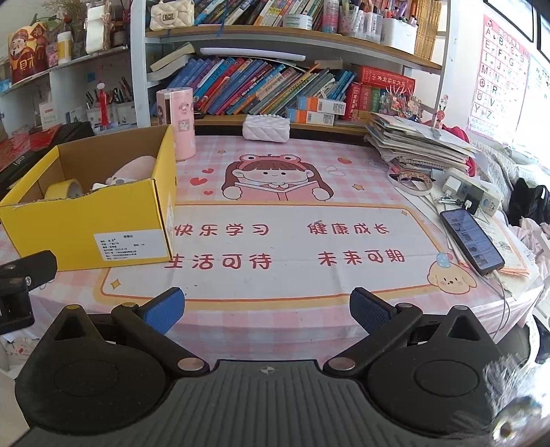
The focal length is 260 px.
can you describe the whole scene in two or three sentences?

a black gripper is reaching toward a desk covered with a pink checked mat that has a cartoon girl and korean writing on it. a yellow cardboard box sits on the left, with a stack of papers and some gadgets on the right. shelves full of books and small items run along the back.

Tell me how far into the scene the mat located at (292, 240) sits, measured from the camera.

14.2 inches

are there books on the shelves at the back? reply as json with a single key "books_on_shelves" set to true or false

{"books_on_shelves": true}

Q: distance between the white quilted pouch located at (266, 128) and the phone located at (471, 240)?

21.5 inches

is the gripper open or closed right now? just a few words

open, fingers spread apart

